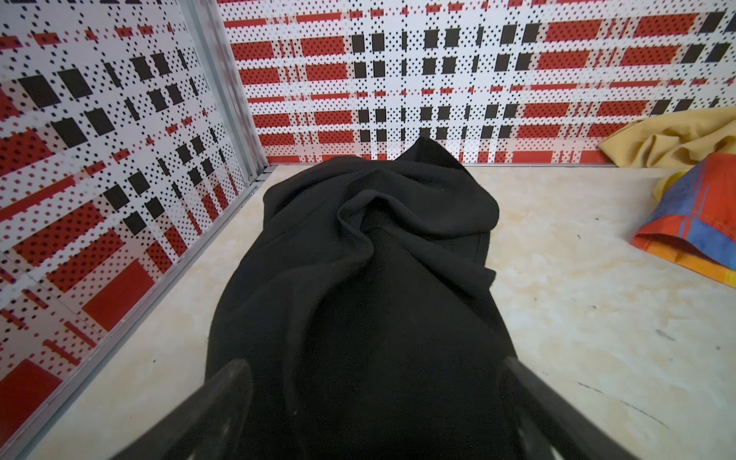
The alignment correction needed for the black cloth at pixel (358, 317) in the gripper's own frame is 0.3 inches to the left and 1.1 inches down.
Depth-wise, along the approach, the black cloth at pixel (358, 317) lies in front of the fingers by 2.2 inches.
